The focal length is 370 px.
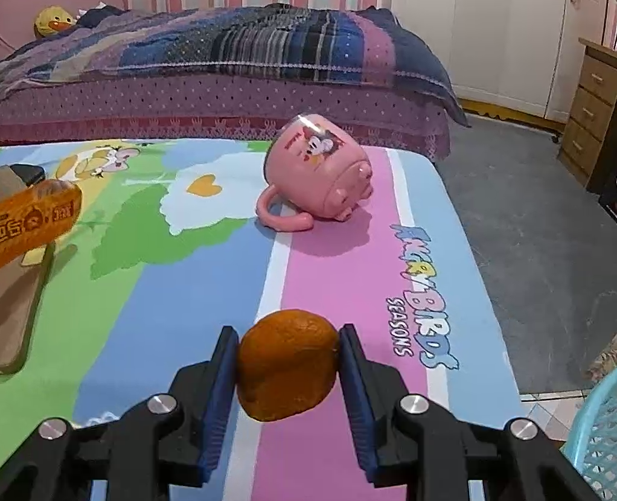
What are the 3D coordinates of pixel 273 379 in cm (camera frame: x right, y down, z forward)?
(-1.0, 3.9, 10.7)

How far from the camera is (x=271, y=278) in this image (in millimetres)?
263

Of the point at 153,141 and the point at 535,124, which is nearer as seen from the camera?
the point at 153,141

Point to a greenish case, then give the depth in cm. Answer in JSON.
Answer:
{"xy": [1, 312], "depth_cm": 21.0}

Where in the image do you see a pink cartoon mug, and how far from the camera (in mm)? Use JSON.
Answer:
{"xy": [318, 180], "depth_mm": 284}

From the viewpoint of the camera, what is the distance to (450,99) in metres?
0.905

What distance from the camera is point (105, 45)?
1.073 metres

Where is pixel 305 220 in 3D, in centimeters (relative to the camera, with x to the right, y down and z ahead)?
(-0.3, -2.4, 29.9)

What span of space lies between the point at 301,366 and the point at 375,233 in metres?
0.212

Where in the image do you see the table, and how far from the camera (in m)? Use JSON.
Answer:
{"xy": [176, 312], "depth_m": 0.234}

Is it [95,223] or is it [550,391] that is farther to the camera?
[550,391]

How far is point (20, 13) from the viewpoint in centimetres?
138.6

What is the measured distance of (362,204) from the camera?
0.338 m

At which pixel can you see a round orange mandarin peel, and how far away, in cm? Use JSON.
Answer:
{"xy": [288, 364], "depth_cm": 10.5}

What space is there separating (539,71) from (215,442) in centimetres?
274.7

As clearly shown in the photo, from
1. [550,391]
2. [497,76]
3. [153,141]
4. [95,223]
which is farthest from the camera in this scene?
[497,76]

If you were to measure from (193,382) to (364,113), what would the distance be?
999mm

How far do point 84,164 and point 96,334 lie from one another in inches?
10.08

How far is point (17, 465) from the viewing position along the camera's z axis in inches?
1.77

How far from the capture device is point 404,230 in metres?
0.308

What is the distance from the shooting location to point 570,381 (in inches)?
28.69
